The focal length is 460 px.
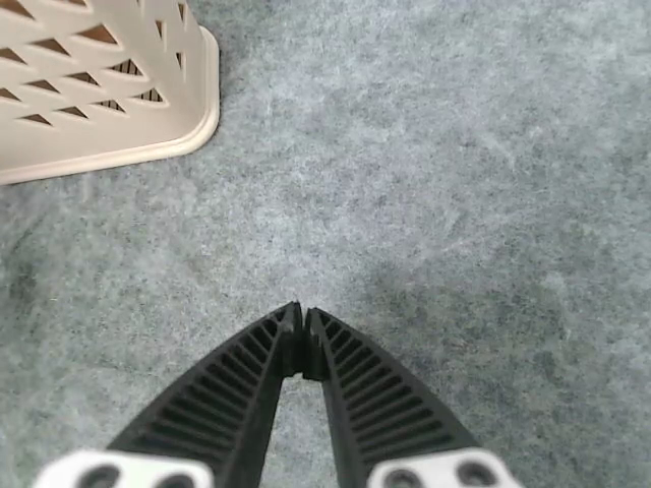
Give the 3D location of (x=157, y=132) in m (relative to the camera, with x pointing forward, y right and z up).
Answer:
(0.197, -0.076, 0.048)

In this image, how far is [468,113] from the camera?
188 millimetres

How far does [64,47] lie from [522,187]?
0.164 meters

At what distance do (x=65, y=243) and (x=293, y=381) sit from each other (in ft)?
0.390

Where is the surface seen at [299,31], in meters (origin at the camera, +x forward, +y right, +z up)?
(0.219, -0.017, 0.102)

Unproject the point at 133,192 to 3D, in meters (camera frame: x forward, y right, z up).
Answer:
(0.203, -0.089, 0.023)

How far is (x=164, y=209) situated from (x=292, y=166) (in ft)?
0.191

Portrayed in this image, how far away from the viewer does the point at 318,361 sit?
4.60 inches

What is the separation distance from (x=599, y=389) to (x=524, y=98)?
11.3cm

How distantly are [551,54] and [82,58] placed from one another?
178 mm

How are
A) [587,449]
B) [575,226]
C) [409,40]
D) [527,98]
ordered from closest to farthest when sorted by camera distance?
[587,449]
[575,226]
[527,98]
[409,40]

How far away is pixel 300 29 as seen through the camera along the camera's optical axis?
0.219 m

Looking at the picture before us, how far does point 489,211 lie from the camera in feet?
0.563

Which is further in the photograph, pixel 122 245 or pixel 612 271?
pixel 122 245

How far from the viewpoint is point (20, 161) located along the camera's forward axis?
0.202 m

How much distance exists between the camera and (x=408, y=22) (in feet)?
0.688

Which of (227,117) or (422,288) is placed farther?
(227,117)

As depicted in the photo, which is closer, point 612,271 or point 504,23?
point 612,271

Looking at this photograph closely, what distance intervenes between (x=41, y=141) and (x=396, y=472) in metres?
0.192

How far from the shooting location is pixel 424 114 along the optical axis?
192mm

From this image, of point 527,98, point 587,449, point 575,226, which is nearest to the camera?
point 587,449

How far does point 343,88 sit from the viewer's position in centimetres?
20.3

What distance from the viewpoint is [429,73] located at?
7.80 inches
